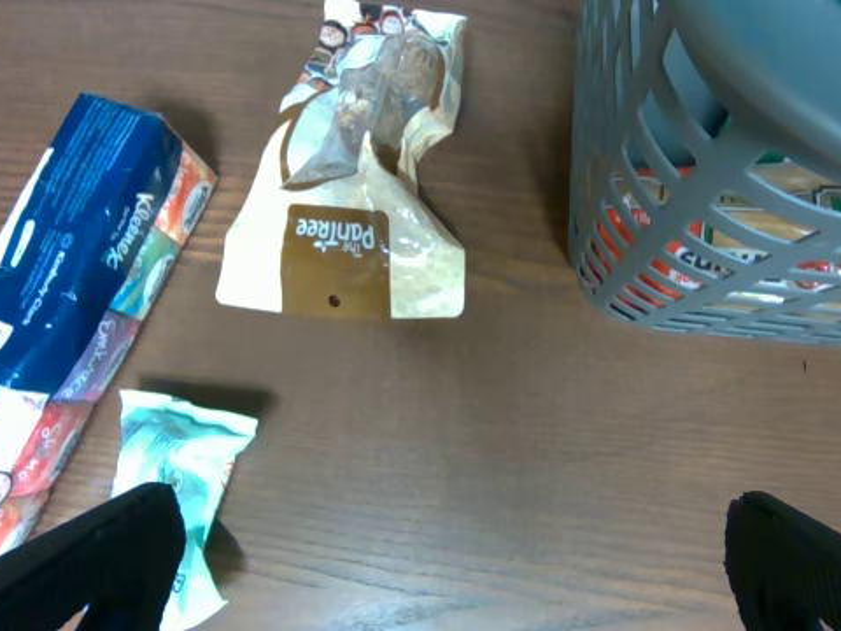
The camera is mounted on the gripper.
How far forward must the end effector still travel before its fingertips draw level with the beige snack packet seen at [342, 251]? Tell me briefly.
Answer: About 245 millimetres.
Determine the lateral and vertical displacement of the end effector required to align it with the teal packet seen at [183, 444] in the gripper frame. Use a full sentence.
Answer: It's 139 millimetres to the left and 116 millimetres down in the gripper's frame.
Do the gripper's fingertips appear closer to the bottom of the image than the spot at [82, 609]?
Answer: No.
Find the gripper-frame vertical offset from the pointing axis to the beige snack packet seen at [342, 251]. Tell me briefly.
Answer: It's 40 millimetres down in the gripper's frame.
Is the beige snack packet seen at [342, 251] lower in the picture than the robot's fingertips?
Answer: No.
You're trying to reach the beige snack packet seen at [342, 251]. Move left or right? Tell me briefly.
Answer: Easy: left.
